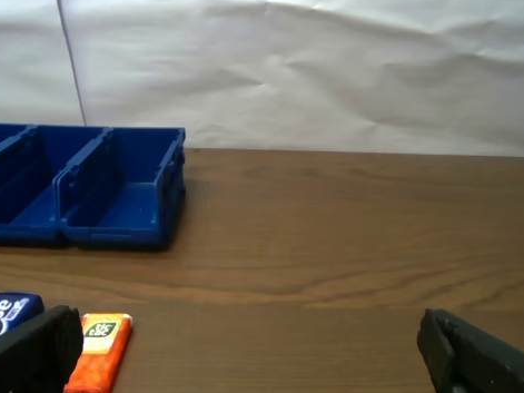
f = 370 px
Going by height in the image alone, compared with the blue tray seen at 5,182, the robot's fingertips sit lower.
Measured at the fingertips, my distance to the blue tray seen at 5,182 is 42.2 cm.
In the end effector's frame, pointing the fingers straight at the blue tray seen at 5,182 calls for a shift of 28.7 cm to the left and 10.4 cm down.
